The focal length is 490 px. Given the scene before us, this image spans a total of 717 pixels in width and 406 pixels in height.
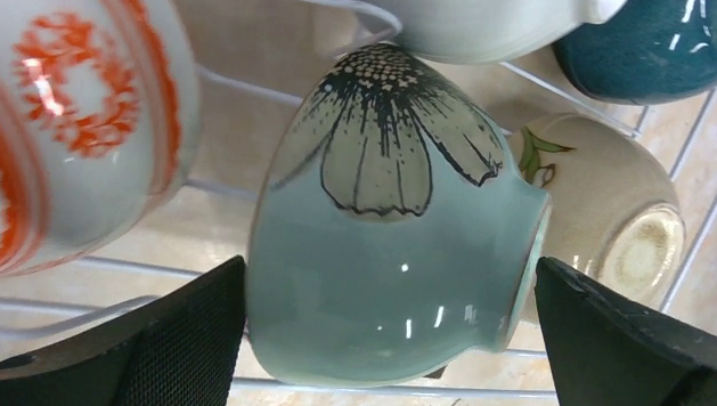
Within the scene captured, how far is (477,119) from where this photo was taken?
0.142m

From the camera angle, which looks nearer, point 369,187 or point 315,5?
point 369,187

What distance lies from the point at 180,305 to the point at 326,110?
2.44 inches

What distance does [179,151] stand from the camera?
0.122 metres

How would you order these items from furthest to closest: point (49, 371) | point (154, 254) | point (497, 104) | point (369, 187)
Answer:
point (497, 104), point (154, 254), point (369, 187), point (49, 371)

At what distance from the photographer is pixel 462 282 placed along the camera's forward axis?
0.125m

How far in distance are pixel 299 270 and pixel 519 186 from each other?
65 millimetres

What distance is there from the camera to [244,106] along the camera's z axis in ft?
0.710

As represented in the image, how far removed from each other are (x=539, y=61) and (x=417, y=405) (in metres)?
0.227

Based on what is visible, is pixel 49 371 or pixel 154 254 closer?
pixel 49 371

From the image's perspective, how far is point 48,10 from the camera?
9.1cm

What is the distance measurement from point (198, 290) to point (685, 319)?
461 mm

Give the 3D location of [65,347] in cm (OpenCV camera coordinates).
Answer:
(-4.9, 2.4, 8.6)

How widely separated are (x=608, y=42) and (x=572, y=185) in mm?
65

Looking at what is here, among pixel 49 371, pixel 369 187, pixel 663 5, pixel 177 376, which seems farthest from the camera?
pixel 663 5

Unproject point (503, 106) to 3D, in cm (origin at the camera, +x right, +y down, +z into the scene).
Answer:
(8.0, -5.3, 26.9)

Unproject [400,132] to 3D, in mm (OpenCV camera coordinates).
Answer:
(11, -18, 129)

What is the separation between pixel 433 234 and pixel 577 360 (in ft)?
0.149

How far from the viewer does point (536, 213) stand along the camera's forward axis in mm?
133

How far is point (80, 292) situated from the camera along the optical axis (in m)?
0.216

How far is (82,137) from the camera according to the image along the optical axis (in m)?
0.100

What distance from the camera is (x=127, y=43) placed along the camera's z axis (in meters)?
0.102

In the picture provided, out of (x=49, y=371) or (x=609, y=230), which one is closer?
(x=49, y=371)
